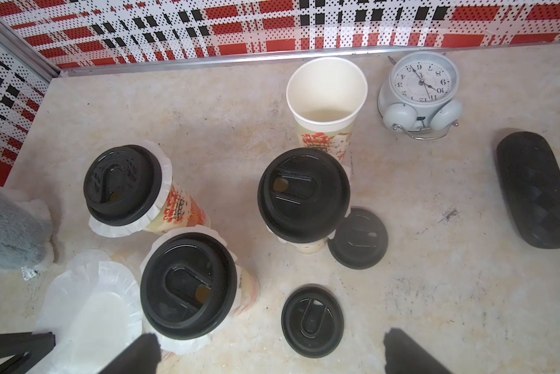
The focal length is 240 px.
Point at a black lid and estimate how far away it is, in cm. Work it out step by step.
Pixel: (303, 195)
Endpoints: (303, 147), (303, 242)
Size in pixels = 242 − 147 = 95 px
True size ≈ 8.5 cm
Distance = focal length × true size ÷ size in pixels = 240 × 8.5 ÷ 95 = 21.5 cm
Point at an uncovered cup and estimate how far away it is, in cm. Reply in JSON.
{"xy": [327, 85], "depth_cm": 31.1}
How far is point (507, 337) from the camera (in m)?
0.316
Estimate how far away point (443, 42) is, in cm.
48.4
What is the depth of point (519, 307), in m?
0.323
